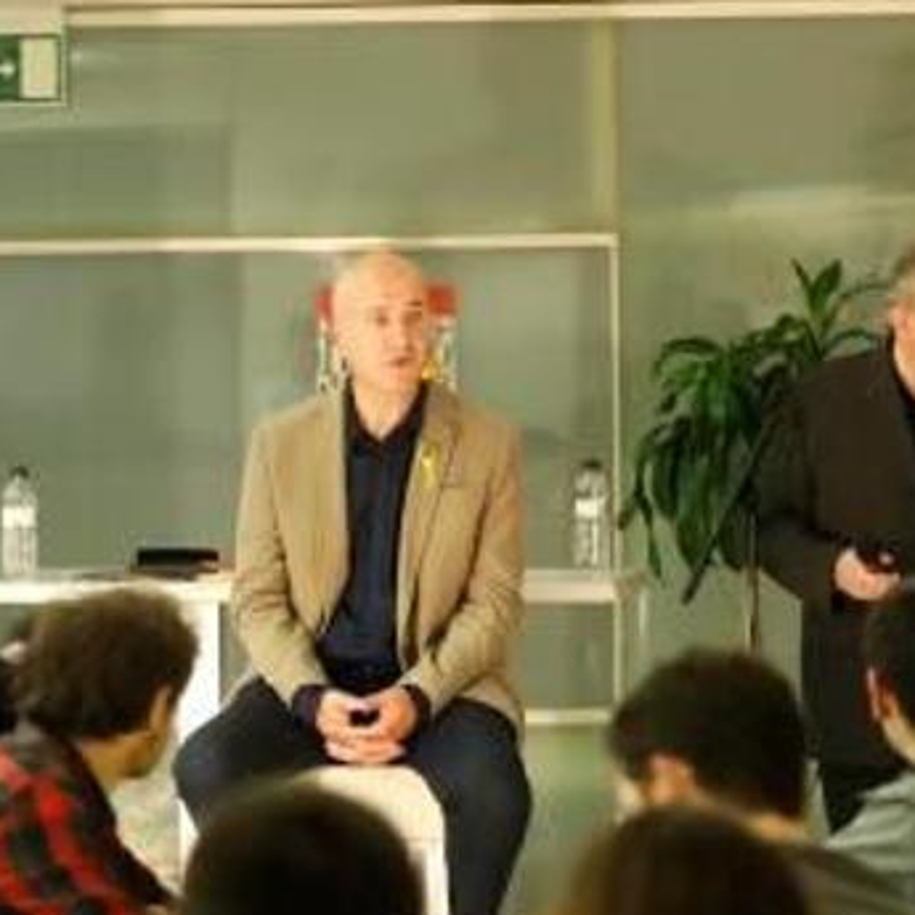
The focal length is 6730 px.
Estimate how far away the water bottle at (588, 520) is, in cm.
1475.7
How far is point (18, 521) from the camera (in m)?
14.306
